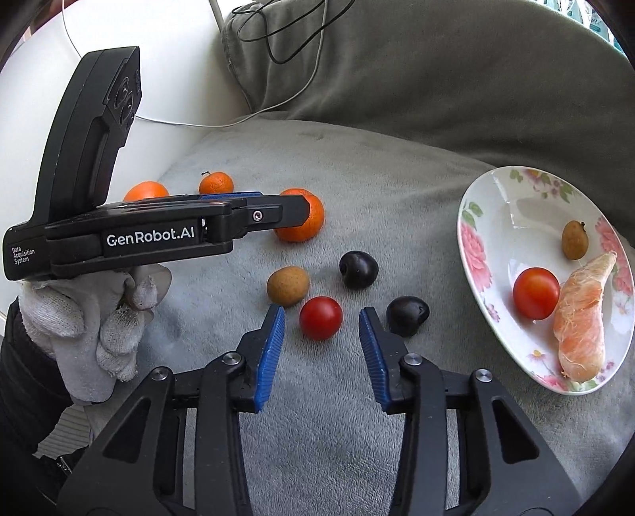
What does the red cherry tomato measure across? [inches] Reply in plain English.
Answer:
Looks like 1.0 inches.
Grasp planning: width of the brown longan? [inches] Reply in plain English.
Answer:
I'd put it at 1.1 inches.
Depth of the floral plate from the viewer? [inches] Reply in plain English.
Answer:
Around 5.4 inches.
